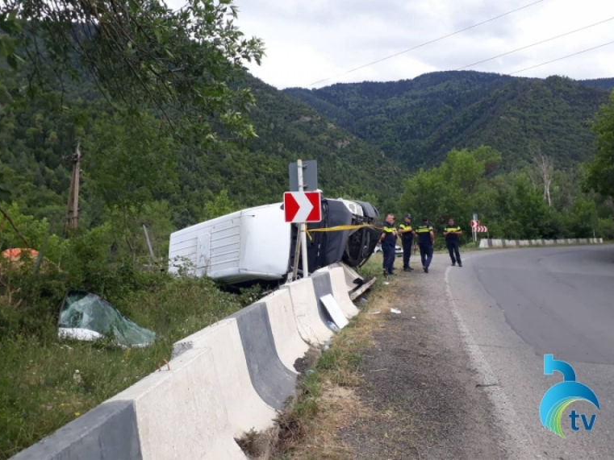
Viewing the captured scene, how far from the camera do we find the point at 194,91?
6.92m

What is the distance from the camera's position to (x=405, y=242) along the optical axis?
18.9 m

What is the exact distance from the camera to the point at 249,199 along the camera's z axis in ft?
146

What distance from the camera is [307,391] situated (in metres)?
5.40

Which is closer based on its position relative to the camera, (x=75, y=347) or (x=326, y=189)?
(x=75, y=347)

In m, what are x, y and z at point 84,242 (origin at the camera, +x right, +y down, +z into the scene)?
(-2.83, 0.16, 7.63)

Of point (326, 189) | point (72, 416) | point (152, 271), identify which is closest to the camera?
point (72, 416)

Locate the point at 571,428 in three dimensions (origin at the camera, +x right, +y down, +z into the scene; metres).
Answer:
(2.11, 1.58, 4.76)

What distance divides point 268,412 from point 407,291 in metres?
9.50

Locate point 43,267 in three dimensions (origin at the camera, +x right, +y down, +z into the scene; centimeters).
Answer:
(-310, 45, 708)

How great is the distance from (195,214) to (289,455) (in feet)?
126

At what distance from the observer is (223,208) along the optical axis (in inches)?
1332

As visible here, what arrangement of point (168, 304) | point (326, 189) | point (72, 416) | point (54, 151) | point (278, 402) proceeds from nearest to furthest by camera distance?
point (72, 416) → point (278, 402) → point (168, 304) → point (54, 151) → point (326, 189)

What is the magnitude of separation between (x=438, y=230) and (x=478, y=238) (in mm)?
4453

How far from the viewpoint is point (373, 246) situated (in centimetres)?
1558

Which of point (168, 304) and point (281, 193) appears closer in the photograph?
point (168, 304)

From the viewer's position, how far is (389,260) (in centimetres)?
1703

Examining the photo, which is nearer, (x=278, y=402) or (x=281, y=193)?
(x=278, y=402)

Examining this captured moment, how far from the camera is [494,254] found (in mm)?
30708

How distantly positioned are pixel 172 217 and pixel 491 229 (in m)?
37.0

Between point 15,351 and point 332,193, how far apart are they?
53.0 metres

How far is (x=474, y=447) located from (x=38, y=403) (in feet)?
9.78

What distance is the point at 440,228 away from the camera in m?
63.2
